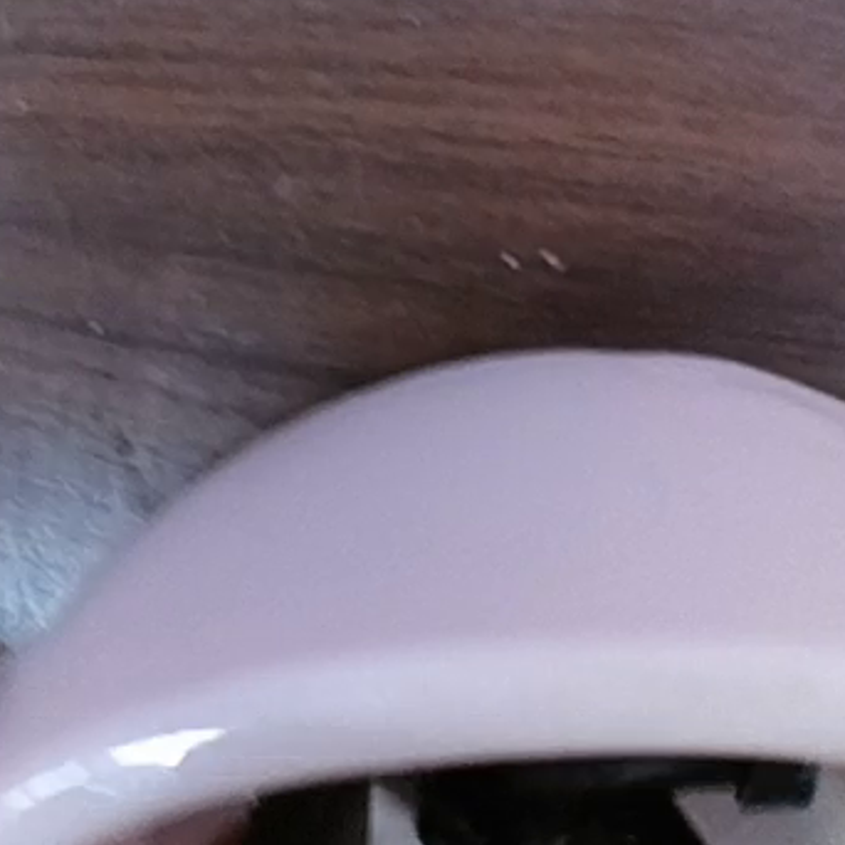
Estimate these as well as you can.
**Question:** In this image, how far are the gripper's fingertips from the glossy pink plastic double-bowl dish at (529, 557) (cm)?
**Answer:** 5.3

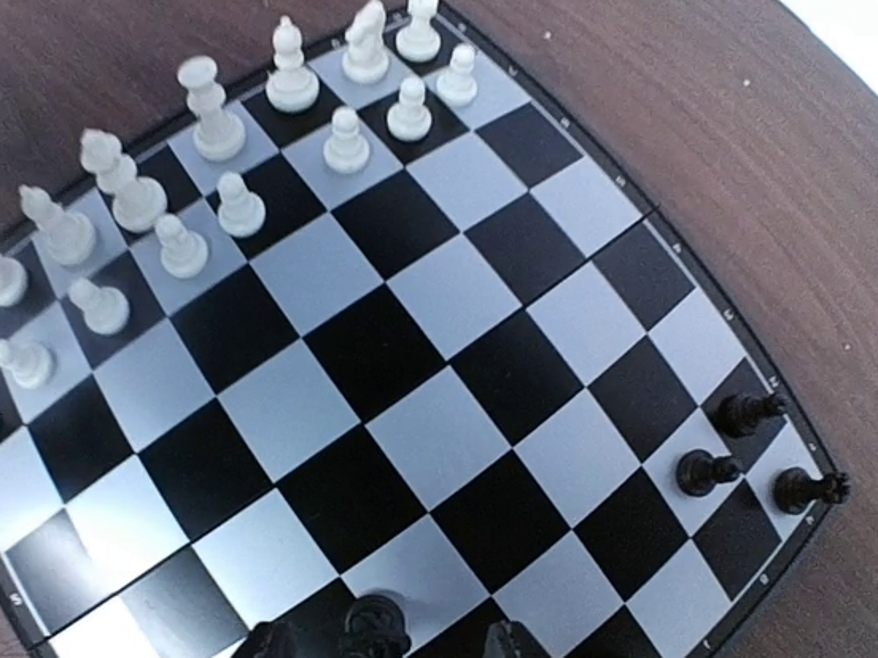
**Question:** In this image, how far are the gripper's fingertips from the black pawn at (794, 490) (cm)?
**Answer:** 15.5

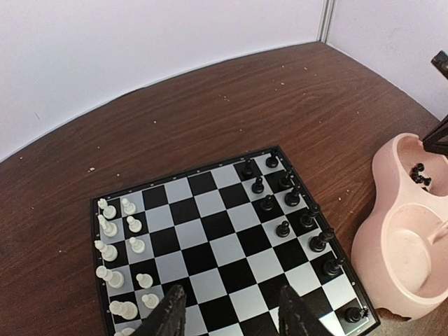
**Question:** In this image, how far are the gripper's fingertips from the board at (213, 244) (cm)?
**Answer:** 16.3

